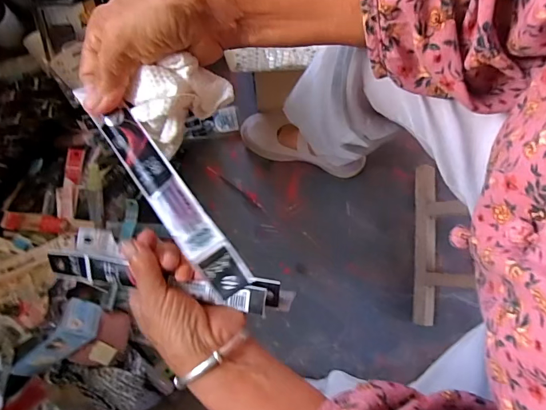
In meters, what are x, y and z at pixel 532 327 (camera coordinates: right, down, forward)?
(0.141, 0.067, 0.215)

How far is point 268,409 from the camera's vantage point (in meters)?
0.258

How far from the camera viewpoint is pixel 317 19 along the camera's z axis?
0.275 meters

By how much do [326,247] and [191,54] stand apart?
0.540 meters

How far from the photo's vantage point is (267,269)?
0.742 metres

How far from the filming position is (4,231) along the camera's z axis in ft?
2.122

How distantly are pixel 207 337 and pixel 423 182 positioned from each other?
59.9 centimetres

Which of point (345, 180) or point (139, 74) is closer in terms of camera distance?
point (139, 74)

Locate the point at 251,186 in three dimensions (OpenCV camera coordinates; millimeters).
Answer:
(-41, -35, 769)

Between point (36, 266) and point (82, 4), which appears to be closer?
point (36, 266)

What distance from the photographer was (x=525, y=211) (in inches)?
9.91

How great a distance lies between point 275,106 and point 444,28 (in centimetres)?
53.6

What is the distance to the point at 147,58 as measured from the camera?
25.9 centimetres

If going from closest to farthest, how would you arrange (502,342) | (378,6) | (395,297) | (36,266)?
(502,342)
(378,6)
(36,266)
(395,297)

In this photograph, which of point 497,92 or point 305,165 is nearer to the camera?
point 497,92

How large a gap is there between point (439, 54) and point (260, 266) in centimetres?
53.6

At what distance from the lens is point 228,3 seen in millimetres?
258

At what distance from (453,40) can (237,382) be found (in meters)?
0.269

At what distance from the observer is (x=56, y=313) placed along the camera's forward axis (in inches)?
21.46

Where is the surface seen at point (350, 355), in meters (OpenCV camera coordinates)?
(0.141, 0.273, 0.722)

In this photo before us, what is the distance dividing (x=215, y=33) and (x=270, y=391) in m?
0.244

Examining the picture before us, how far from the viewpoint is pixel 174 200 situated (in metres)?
0.260

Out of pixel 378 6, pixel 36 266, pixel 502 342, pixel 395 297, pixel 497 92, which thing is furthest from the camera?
pixel 395 297
